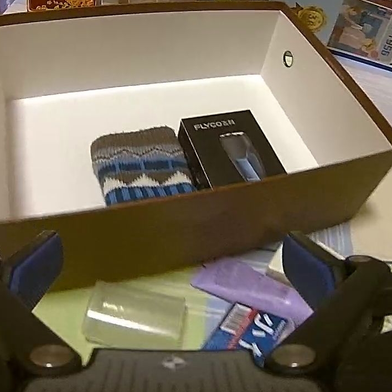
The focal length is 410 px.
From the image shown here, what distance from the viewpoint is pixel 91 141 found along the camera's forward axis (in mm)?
425

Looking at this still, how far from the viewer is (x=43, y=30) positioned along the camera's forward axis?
0.38 metres

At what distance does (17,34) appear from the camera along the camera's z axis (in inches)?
14.53

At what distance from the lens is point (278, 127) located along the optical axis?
1.594 ft

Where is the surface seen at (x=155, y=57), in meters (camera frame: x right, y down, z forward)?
(-0.047, -0.159, 0.458)

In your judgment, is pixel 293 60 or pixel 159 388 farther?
pixel 293 60

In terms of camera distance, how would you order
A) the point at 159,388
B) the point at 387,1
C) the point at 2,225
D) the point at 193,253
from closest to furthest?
the point at 159,388
the point at 2,225
the point at 193,253
the point at 387,1

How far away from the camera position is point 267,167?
386 millimetres

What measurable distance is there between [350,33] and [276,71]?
0.19 m

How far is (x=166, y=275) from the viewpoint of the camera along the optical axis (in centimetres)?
35.7

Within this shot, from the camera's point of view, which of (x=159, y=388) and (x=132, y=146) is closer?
(x=159, y=388)

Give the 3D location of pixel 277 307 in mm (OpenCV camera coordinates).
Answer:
(68, 94, 331)

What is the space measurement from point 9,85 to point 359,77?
499mm

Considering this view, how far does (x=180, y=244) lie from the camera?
319 millimetres

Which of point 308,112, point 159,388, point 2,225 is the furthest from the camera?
point 308,112

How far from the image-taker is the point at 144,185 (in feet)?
1.23

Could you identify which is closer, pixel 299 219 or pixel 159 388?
pixel 159 388

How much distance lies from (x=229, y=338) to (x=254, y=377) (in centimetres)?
25.1

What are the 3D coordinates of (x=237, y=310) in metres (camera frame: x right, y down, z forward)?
(0.033, 0.091, 0.317)

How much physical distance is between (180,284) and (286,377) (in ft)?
0.98

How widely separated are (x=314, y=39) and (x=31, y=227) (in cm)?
34.7

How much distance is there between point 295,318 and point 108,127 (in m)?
0.28

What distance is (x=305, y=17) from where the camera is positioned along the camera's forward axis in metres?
0.53
